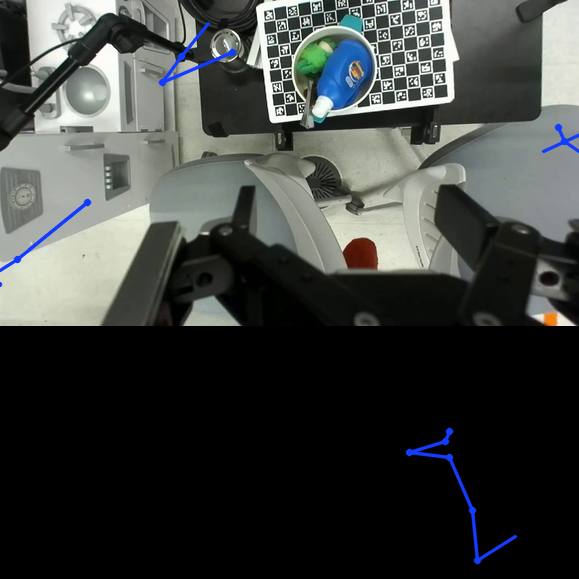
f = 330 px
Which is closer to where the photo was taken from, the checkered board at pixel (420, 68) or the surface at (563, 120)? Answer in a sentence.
The checkered board at pixel (420, 68) is closest.
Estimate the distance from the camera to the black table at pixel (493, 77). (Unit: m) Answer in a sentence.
It's roughly 0.618 metres from the lens.
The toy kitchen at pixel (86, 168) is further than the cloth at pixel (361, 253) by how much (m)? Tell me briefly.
Around 0.222 metres deeper.
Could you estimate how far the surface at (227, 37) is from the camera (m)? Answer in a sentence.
The surface at (227, 37) sits about 0.615 metres away.
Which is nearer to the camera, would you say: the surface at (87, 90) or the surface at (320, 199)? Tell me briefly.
The surface at (87, 90).
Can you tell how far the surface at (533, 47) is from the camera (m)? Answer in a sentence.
That's 0.602 metres.
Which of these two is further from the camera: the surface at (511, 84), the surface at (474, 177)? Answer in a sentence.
That would be the surface at (474, 177).
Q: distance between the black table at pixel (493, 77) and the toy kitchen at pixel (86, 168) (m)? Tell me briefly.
0.963 metres
